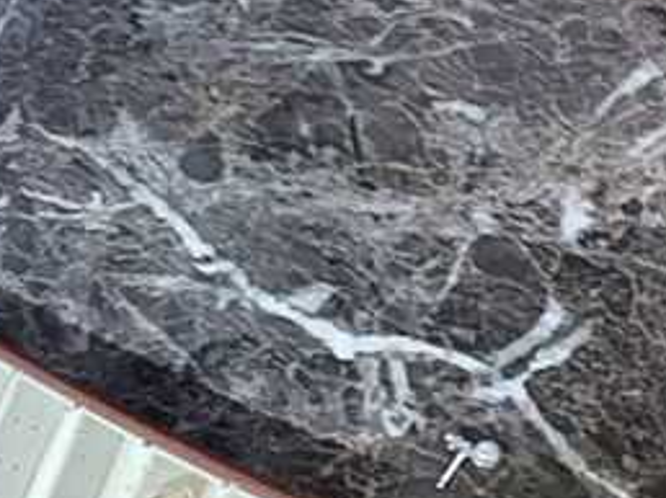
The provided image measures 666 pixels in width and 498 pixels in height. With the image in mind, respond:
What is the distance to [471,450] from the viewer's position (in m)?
0.213

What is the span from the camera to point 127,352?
0.845 ft

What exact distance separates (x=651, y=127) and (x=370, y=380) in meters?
0.102

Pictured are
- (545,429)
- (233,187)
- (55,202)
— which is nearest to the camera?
(545,429)

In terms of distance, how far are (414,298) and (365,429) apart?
3.7 cm

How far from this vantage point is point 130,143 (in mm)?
284

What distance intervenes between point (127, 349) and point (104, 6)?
13.2 centimetres

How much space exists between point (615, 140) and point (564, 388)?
69 mm

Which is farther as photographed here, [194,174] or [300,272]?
[194,174]

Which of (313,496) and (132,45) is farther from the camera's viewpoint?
(132,45)

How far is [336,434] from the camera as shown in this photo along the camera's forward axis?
0.230m

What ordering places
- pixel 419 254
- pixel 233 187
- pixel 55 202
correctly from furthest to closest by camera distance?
1. pixel 55 202
2. pixel 233 187
3. pixel 419 254

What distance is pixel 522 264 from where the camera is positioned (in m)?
0.230

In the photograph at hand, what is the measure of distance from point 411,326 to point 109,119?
12.8 cm

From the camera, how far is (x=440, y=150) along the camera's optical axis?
24.8cm

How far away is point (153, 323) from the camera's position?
259mm

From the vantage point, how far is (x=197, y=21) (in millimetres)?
292

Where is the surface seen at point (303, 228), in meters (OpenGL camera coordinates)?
(-0.008, 0.006, -0.254)

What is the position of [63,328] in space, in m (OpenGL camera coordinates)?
(-0.083, -0.026, -0.267)

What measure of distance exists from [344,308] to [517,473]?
6.5 cm

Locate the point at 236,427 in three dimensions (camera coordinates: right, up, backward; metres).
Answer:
(-0.026, -0.049, -0.239)

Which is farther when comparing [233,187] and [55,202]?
[55,202]

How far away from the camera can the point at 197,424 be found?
24.3cm
